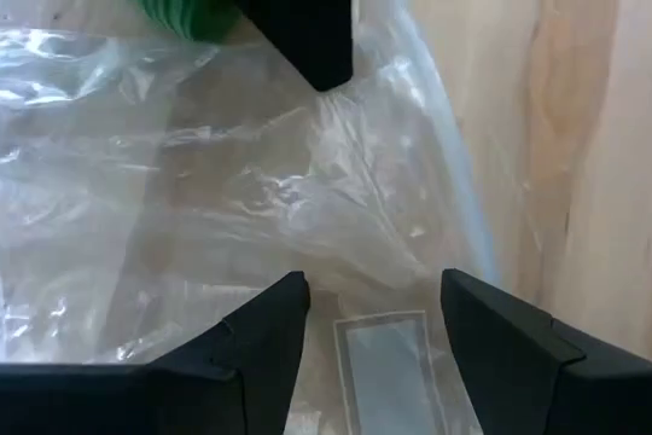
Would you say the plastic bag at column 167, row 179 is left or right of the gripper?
left

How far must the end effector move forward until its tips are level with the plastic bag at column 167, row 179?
0.014 meters

